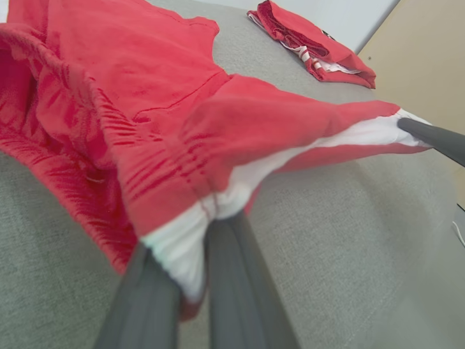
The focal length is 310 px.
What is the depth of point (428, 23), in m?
1.246
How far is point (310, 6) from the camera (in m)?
0.950
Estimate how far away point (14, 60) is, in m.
0.183
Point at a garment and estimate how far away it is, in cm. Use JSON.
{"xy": [335, 64], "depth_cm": 46.8}
